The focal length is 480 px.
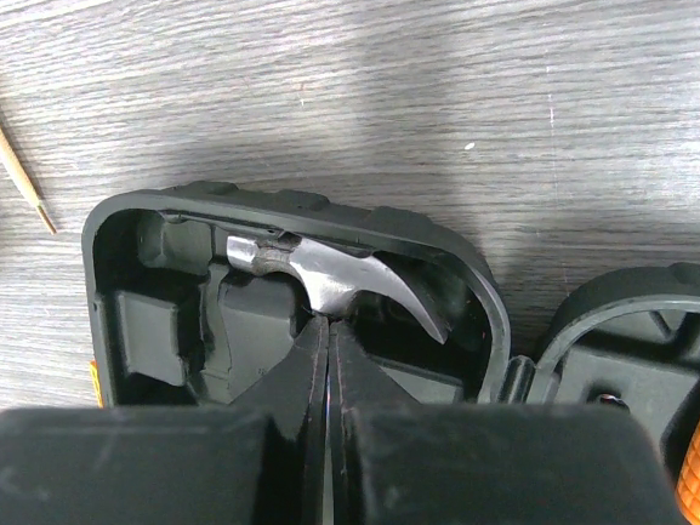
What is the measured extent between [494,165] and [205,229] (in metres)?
0.102

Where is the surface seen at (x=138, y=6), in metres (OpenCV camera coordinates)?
(-0.069, -0.083, 0.153)

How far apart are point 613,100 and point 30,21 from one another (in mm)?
192

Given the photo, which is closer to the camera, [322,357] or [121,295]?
[322,357]

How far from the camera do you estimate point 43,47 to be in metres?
0.170

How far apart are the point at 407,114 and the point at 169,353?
0.397ft

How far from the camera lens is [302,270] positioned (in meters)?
0.146

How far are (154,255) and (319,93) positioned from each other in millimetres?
89

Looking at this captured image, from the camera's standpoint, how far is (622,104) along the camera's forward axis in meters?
0.125

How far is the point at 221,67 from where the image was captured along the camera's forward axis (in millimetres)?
154

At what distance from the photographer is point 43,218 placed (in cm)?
20.2

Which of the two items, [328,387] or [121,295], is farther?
[121,295]

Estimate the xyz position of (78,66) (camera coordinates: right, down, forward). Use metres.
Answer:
(-0.098, -0.071, 0.169)

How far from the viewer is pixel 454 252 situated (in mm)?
121

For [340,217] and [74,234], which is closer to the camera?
[340,217]

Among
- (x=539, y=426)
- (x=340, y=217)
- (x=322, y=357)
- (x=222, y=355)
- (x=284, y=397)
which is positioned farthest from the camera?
(x=222, y=355)

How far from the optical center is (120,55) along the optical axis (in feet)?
0.533

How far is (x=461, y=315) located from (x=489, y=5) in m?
0.090

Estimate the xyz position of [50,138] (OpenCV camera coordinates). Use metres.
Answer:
(-0.120, -0.050, 0.187)

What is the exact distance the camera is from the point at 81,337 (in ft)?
0.769

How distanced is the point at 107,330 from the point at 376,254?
0.108m

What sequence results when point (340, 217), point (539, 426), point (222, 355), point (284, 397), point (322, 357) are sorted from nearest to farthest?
1. point (539, 426)
2. point (284, 397)
3. point (322, 357)
4. point (340, 217)
5. point (222, 355)

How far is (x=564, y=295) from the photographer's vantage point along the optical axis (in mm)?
151
